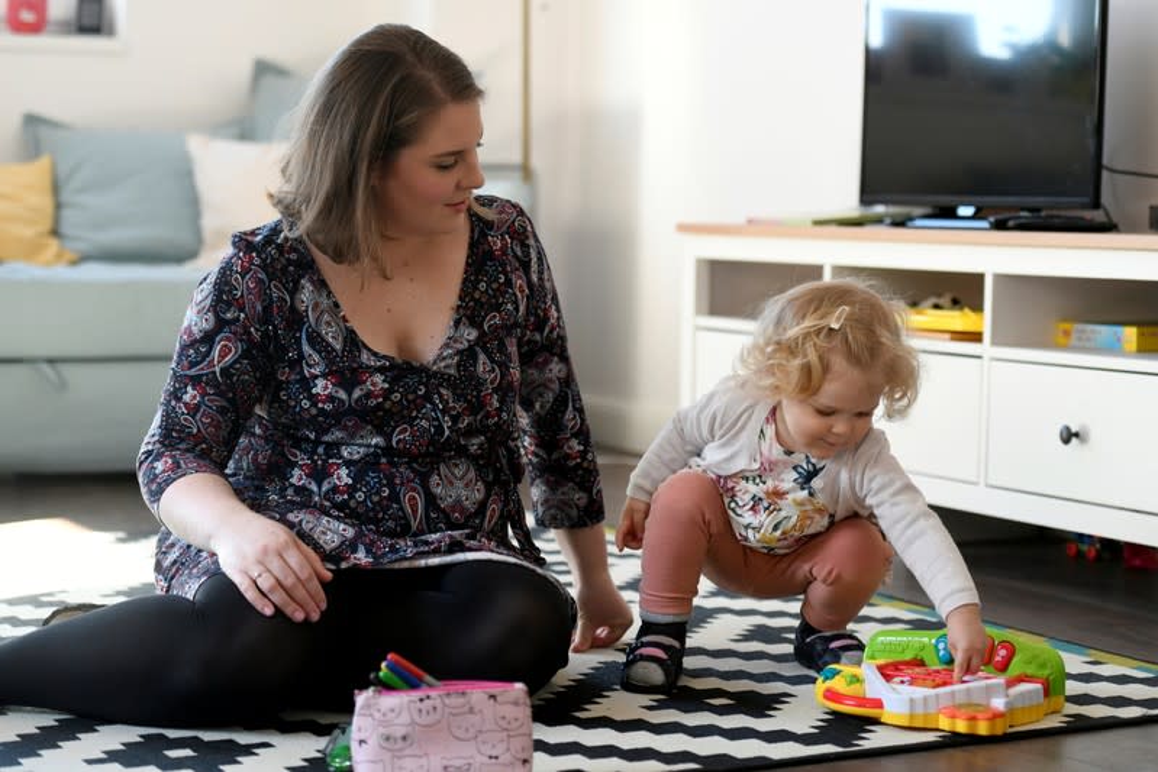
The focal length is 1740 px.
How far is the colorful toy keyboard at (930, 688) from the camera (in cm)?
174.5
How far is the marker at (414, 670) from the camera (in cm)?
135.8
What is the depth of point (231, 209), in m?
4.06
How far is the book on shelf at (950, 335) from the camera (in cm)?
277.3
